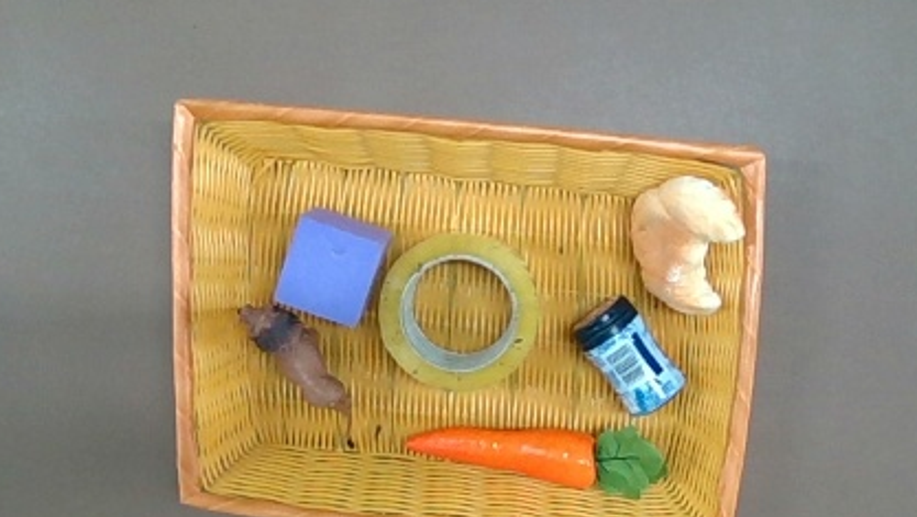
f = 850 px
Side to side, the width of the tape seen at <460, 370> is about 11.0 cm.
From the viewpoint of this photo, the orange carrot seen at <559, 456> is 62.0 cm away.
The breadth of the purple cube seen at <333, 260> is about 6.0 cm.
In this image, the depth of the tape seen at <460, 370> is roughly 61.3 cm.
